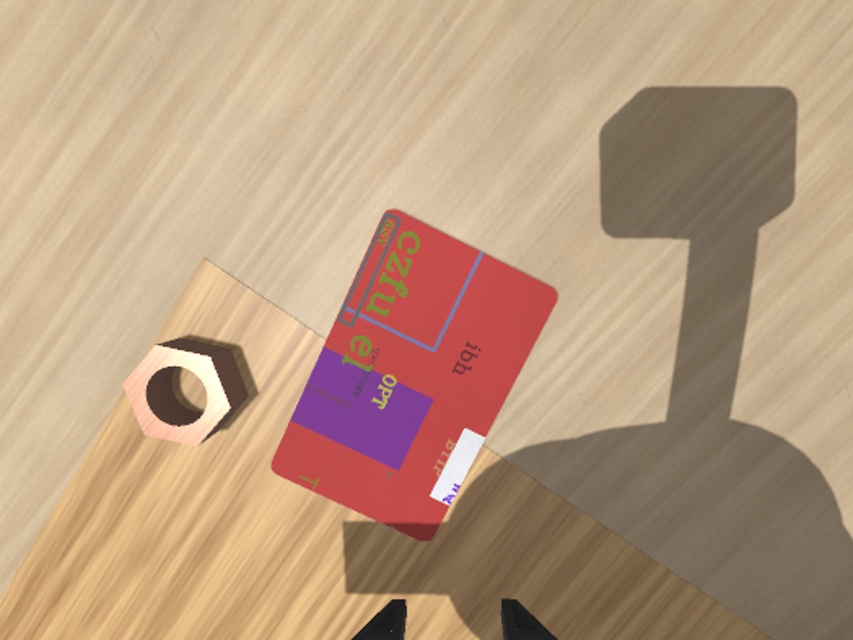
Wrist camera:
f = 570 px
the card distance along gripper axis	0.9 inches
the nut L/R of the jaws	left
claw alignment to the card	0.5 inches left; 2.3 inches up
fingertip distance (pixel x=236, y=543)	2.8 inches
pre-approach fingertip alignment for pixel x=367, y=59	0.9 inches left; 5.7 inches up
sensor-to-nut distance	6.3 inches
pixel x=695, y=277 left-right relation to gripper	right
